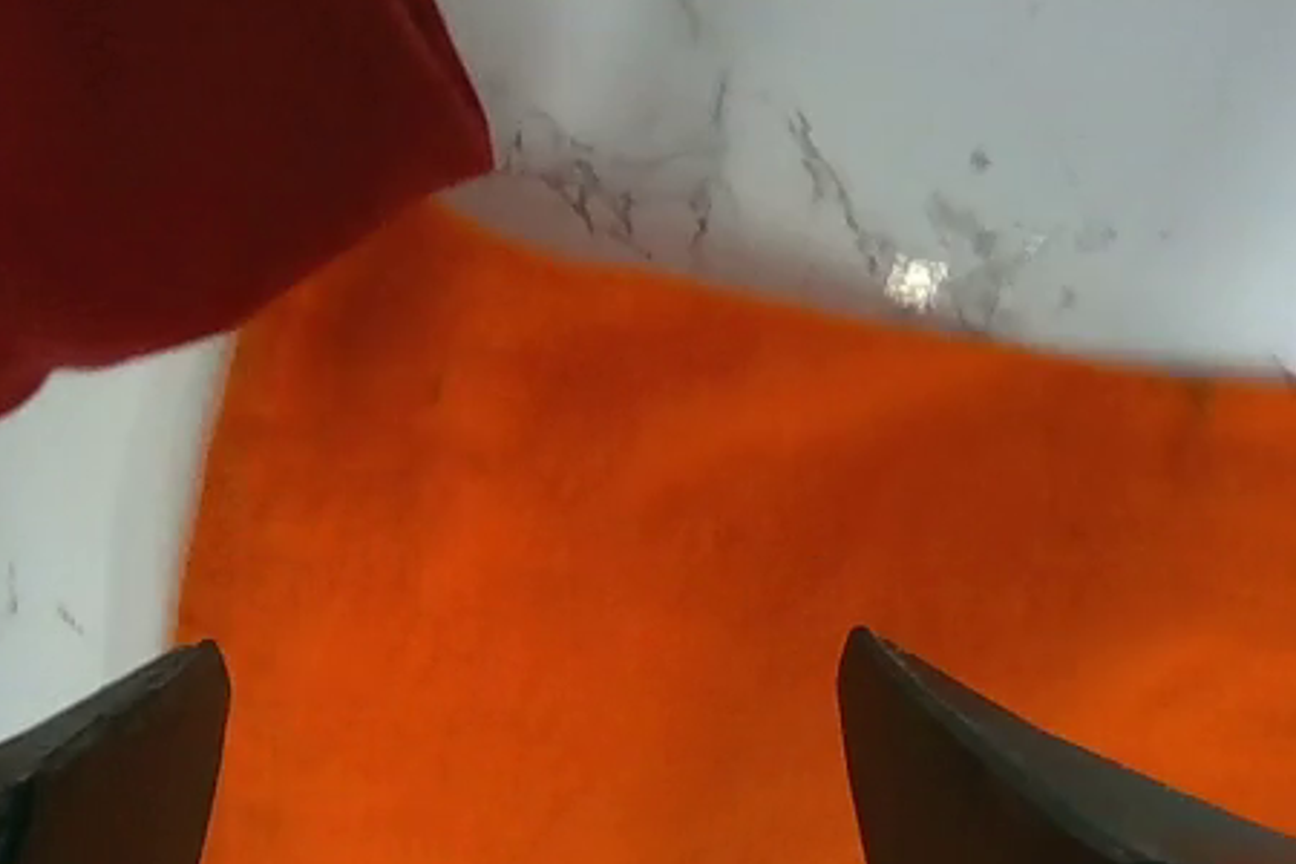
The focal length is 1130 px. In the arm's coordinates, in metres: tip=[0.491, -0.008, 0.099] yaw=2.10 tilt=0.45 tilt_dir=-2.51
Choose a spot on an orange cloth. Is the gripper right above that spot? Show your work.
Orange cloth: pixel (554, 528)
Going straight down, the gripper lands at: (550, 454)
Error right in the image ≈ 0.001 m
Error up in the image ≈ -0.017 m
Image right, in the arm's axes = (cos(yaw), sin(yaw)) = (cos(2.10), sin(2.10)) = (-0.505, 0.863)
Image up, in the arm's axes = (-sin(yaw), cos(yaw)) = (-0.863, -0.505)
Move = error right × image right + error up × image up = 0.001 × (-0.505, 0.863) + (-0.017) × (-0.863, -0.505) = (0.014, 0.009) m
Target = tip + move = (0.491, -0.008) + (0.014, 0.009) = (0.505, 0.001) m
Distance to move = √(0.014² + 0.009²) = 0.017 m
Lined up (within 0.02 m)? 0.017 < 0.02, so yes
